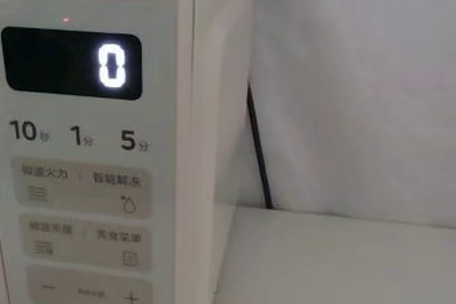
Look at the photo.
Not the length, the width: how wide is the display seen at (47, 60)?
=> 2.3cm
What does the display seen at (47, 60) measure lengthwise?
1) 10.9cm 2) 5.1cm 3) 49.6cm 4) 23.3cm
=> 2
Work out how far the white cloth seen at (441, 79) is from the display seen at (47, 60).
1) 75.9cm 2) 17.8cm 3) 36.8cm
=> 3
the depth at the button seen at (115, 295)?
1) 14.8cm 2) 23.2cm 3) 9.5cm
=> 2
Quick one: depth of the display seen at (47, 60)?
1) 8.9cm 2) 19.1cm
=> 2
